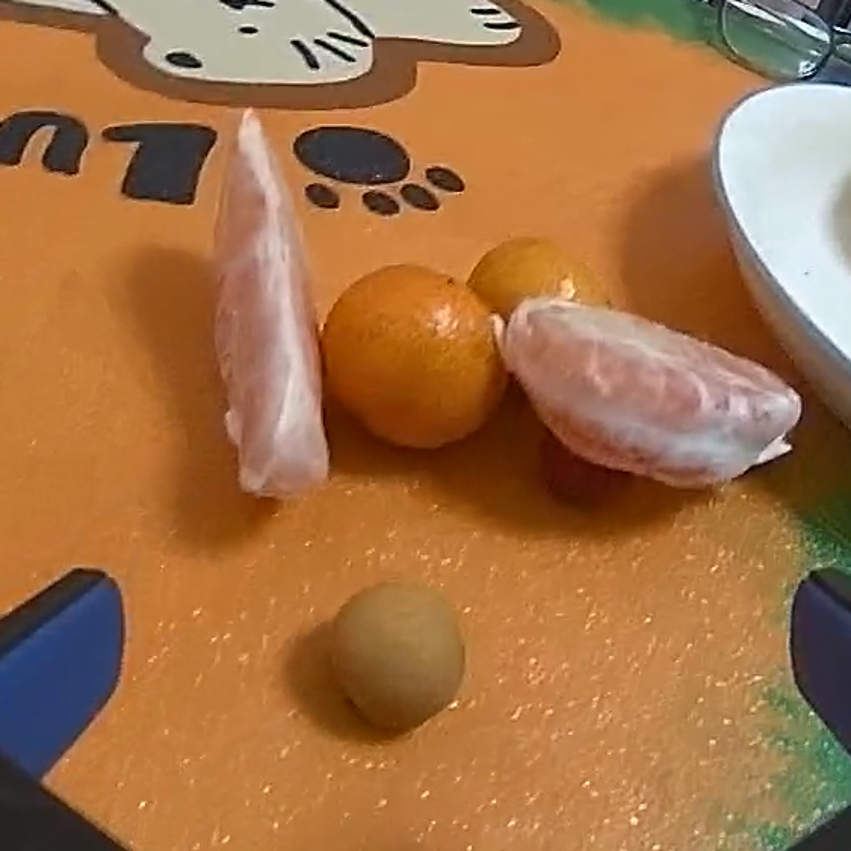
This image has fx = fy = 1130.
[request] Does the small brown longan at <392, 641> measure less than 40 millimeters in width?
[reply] yes
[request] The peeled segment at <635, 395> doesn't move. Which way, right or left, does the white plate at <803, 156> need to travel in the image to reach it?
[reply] left
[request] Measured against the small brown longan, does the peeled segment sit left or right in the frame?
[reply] right
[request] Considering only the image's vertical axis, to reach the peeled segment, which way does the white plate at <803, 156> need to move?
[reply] down
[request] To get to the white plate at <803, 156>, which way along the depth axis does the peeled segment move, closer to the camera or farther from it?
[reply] farther
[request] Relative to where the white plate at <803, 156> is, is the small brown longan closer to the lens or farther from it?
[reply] closer
